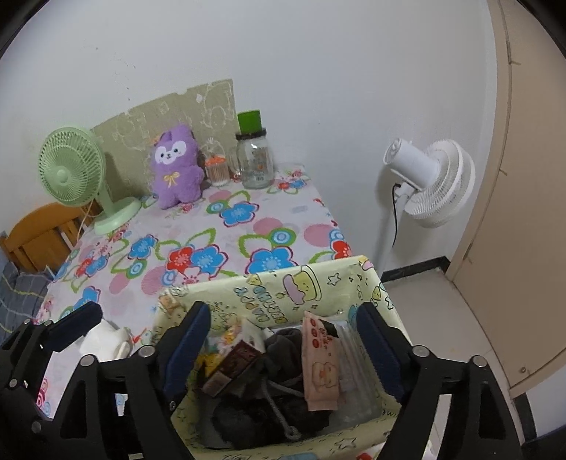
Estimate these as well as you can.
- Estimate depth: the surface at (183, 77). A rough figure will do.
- Approximately 0.46 m
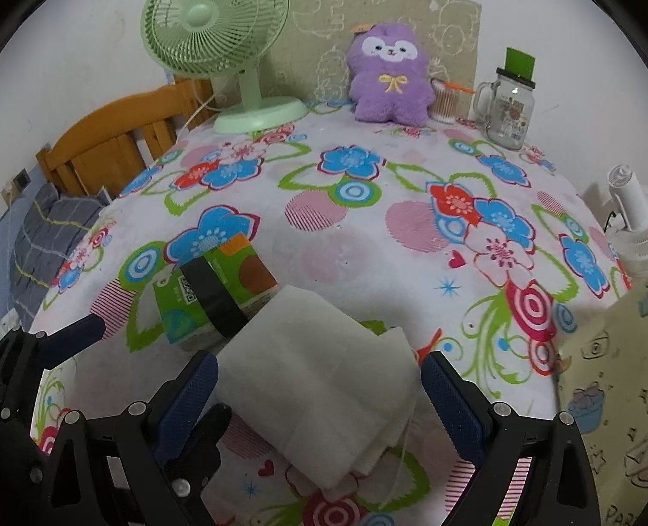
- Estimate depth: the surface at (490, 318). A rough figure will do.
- Approximately 0.14 m
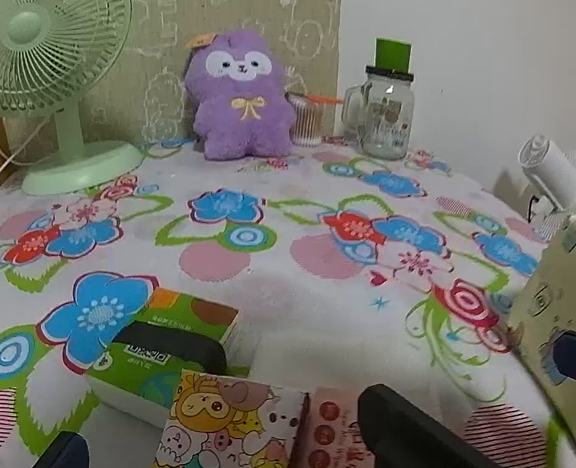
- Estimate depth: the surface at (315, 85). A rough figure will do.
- Approximately 0.63 m
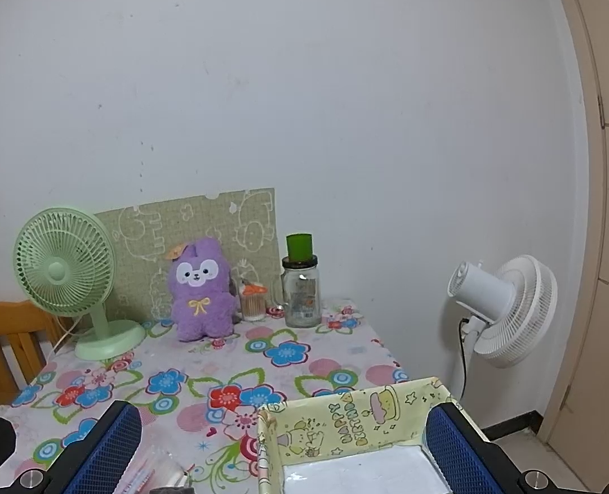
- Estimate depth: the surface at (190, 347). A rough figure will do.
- Approximately 0.64 m
